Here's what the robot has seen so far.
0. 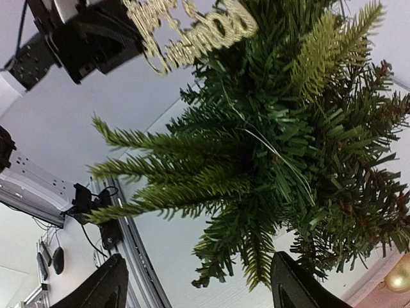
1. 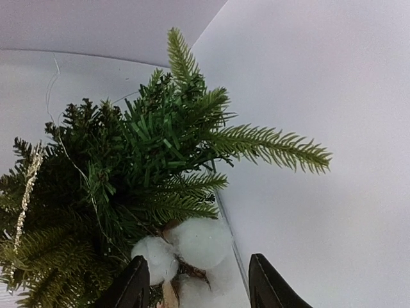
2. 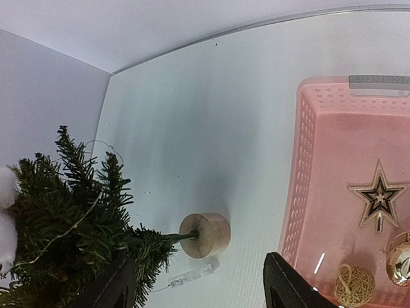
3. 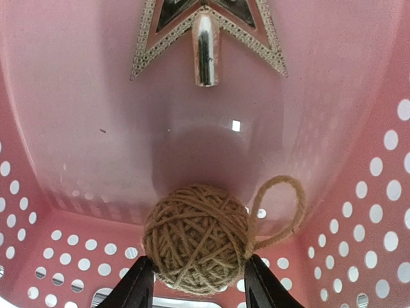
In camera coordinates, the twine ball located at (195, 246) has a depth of 0.09 metres.
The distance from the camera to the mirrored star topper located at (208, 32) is 0.07 metres.
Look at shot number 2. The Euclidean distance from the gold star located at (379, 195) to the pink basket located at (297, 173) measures 0.13 metres.
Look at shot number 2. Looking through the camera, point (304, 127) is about 0.24 metres away.
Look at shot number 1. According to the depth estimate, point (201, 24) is 0.63 metres from the camera.
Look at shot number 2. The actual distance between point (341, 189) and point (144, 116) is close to 0.48 metres.
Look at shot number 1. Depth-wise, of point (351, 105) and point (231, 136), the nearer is point (231, 136).
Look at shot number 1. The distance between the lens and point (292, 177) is 0.45 metres.
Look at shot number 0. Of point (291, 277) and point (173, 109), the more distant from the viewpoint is point (173, 109).
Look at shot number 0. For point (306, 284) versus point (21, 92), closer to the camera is point (306, 284).
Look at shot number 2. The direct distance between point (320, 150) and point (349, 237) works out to 0.13 metres.
